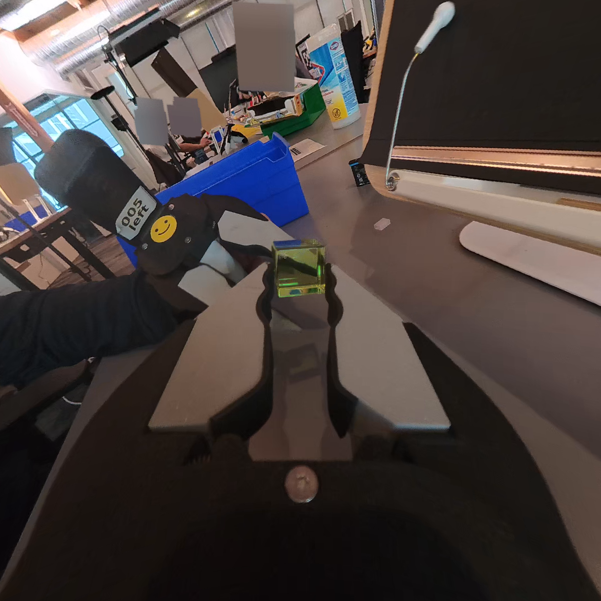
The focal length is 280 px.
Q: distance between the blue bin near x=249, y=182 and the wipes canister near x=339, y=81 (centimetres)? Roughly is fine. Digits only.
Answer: 53
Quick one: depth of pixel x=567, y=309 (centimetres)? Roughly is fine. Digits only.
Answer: 17
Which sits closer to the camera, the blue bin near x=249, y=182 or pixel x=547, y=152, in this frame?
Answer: pixel x=547, y=152
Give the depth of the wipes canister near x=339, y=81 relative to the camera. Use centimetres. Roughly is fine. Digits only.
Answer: 70
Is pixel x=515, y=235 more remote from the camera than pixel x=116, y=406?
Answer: Yes.
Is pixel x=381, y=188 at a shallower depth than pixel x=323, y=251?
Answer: No.
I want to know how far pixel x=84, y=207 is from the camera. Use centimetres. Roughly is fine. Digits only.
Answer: 17
